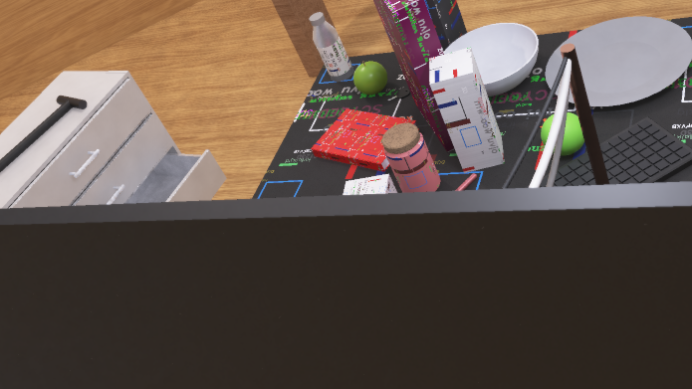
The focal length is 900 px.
Query: Straight-line distance, the bottle at column 331, row 49 to the jar at column 410, row 159?
Result: 0.46 m.
Query: Tell me the distance from the camera to the bottle at column 331, row 49.
Result: 1.83 m.
Query: Which is the more faraway one, the spot at pixel column 486, row 69 or the spot at pixel column 447, row 122?
Result: The spot at pixel column 486, row 69.
Query: How much distance separates the camera from the book at column 357, row 139?
Result: 1.68 m.
